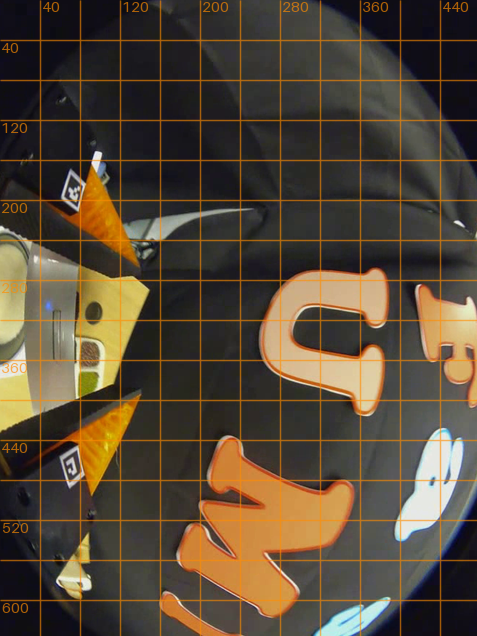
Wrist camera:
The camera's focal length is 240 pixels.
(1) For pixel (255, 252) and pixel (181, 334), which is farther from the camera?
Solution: pixel (255, 252)
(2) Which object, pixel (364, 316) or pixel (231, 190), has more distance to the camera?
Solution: pixel (231, 190)
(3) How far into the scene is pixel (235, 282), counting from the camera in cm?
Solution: approx. 67.1 centimeters
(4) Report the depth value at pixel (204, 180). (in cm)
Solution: approx. 68.0 centimeters
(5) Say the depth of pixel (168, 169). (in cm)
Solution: approx. 66.6 centimeters
